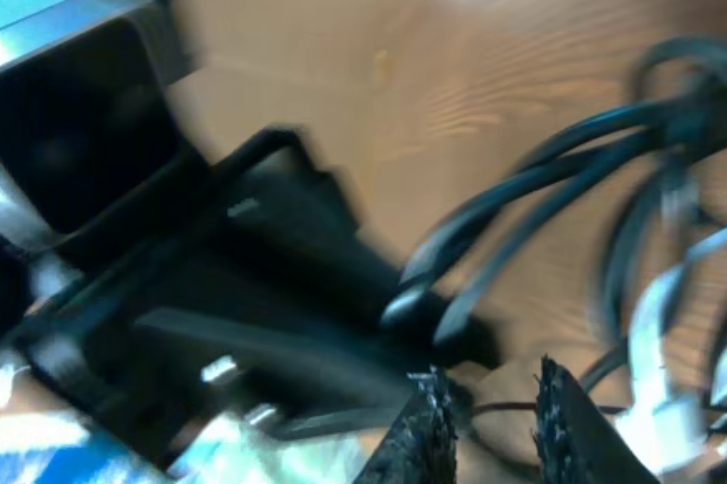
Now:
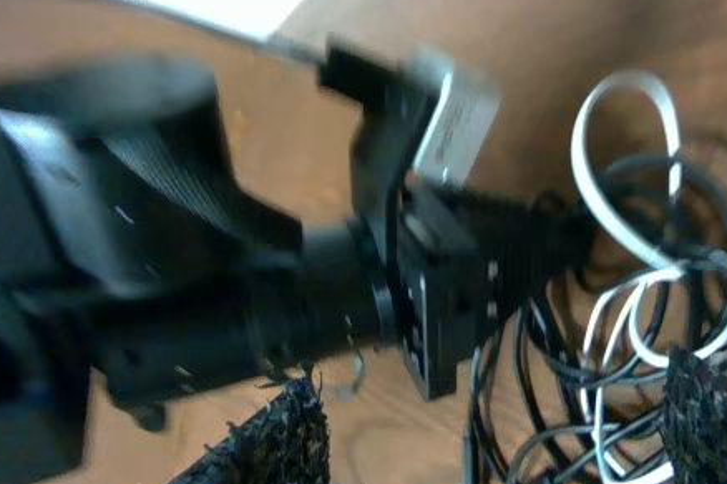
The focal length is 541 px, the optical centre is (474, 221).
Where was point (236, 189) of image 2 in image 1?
moved
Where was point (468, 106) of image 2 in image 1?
moved
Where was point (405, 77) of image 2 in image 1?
moved
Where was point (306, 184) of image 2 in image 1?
[456, 113]
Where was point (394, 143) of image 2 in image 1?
moved
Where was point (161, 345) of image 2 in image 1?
moved
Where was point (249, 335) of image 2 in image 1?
moved
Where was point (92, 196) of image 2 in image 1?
moved
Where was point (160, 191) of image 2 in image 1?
moved
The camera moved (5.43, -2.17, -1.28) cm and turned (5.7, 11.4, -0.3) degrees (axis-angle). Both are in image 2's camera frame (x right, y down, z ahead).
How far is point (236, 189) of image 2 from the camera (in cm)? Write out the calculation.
Match in image 1: it moved, so can't triangulate
Depth by eye ≈ 17.5 cm
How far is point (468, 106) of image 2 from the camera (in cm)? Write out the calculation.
Match in image 1: it moved, so can't triangulate
Depth by eye ≈ 19.0 cm
